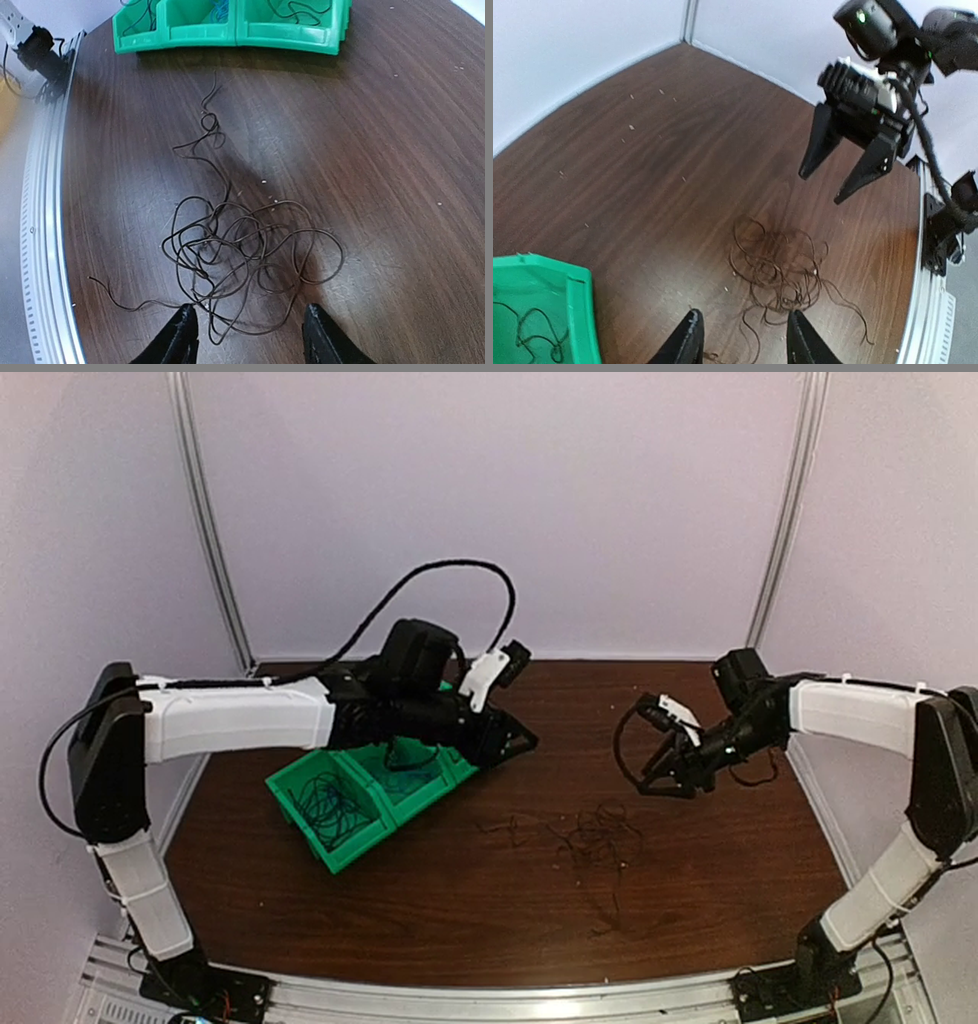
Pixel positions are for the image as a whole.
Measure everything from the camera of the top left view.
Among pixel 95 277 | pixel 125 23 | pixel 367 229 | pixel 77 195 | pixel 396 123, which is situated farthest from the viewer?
pixel 125 23

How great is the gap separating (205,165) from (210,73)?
0.443 ft

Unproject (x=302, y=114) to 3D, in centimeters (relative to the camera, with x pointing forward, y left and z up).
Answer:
(25.0, -5.6, 6.7)

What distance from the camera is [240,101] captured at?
0.278 metres

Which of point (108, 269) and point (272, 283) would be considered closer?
point (272, 283)

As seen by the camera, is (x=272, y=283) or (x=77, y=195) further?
(x=77, y=195)

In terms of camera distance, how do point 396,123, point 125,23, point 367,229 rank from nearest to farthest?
1. point 367,229
2. point 396,123
3. point 125,23

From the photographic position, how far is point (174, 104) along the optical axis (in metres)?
0.307

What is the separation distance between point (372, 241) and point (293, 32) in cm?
22.4

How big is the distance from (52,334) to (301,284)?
1.070ft

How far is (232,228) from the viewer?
22.5 centimetres

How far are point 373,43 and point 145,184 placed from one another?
0.325 m

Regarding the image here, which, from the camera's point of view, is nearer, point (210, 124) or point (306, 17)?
point (210, 124)

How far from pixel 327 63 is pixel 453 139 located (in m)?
0.163

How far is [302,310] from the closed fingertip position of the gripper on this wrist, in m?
0.111

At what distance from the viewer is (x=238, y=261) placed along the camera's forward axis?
0.212m

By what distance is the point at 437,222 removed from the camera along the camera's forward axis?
175 millimetres

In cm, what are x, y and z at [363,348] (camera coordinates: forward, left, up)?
(15.7, -9.1, -13.2)

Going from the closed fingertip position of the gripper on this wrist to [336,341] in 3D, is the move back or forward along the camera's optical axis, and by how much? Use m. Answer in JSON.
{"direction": "back", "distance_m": 0.029}

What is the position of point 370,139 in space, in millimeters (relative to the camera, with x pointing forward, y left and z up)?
(220, -117, 38)

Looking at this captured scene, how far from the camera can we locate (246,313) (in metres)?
0.193

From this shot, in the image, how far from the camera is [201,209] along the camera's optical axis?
9.47 inches

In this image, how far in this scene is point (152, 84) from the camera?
33.9cm

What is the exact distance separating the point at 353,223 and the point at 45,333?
405 mm

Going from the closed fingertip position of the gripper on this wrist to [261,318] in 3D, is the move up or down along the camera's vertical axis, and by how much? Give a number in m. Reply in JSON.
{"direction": "down", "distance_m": 0.058}

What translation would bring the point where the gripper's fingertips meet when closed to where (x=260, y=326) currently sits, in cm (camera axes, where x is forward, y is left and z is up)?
(9.4, -1.0, -6.4)

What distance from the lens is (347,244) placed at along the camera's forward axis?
0.634 feet
